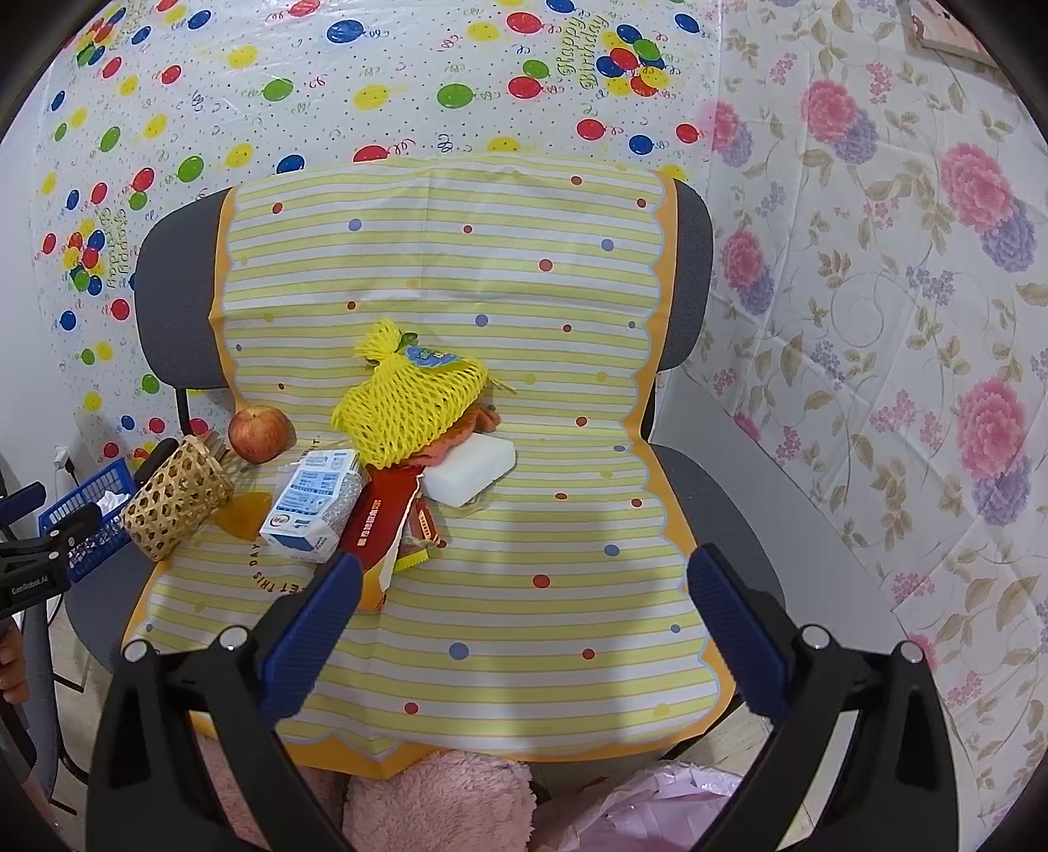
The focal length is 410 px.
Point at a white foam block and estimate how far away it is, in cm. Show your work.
Position in the image: (478, 459)
Endpoints: (453, 447), (483, 489)
Size in pixels = √((483 - 453)² + (489 - 447)²) = 52 px
Actual size ≈ 5.5 cm
Distance from the camera = focal length · actual size / size in pixels = 410 · 5.5 / 52 = 43.4 cm
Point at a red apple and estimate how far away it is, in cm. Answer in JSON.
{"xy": [260, 430], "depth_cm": 42.3}
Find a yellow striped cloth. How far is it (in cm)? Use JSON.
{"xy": [551, 634], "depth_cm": 29.7}
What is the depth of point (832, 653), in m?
0.055
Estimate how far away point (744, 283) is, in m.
0.585
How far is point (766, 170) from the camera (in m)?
0.454
